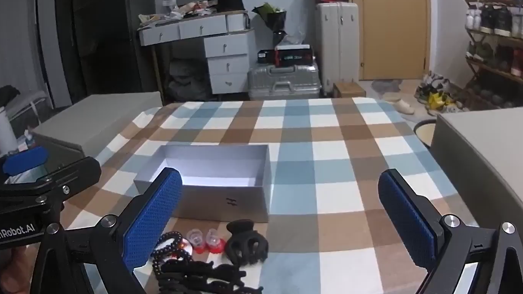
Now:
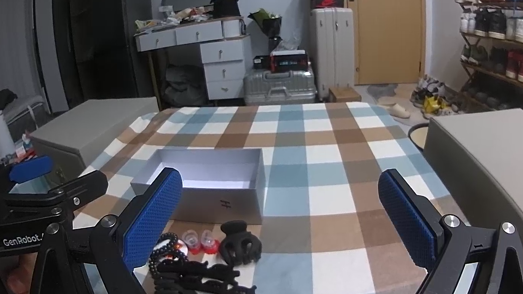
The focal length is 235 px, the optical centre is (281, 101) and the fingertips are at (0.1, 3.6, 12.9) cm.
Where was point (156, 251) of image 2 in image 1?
[160, 250]
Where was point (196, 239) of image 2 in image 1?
[201, 238]
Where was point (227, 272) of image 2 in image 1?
[233, 272]
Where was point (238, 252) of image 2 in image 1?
[244, 251]
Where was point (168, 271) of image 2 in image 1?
[172, 271]
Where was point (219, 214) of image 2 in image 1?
[225, 212]
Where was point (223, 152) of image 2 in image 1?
[228, 147]
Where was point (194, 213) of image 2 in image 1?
[199, 211]
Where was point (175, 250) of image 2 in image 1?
[179, 250]
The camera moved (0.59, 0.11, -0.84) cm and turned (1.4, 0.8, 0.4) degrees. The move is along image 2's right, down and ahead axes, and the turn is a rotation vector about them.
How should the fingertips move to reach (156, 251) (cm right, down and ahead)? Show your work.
Same point in image 1: (160, 250)
Lens distortion: too large to triangulate
Depth ≈ 20.9 cm
Right of the camera ≈ -14.9 cm
Down from the camera ≈ 17.8 cm
From the fingertips = (right, down, depth) − fingertips = (-14.9, 17.8, 20.9) − (0.1, 3.6, 12.9) = (-15.0, 14.2, 8.0) cm
Between the fingers? no
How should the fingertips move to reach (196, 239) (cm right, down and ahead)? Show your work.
Same point in image 1: (201, 238)
Lens distortion: too large to triangulate
Depth ≈ 23.6 cm
Right of the camera ≈ -10.3 cm
Down from the camera ≈ 16.7 cm
From the fingertips = (right, down, depth) − fingertips = (-10.3, 16.7, 23.6) − (0.1, 3.6, 12.9) = (-10.4, 13.1, 10.7) cm
Between the fingers? no
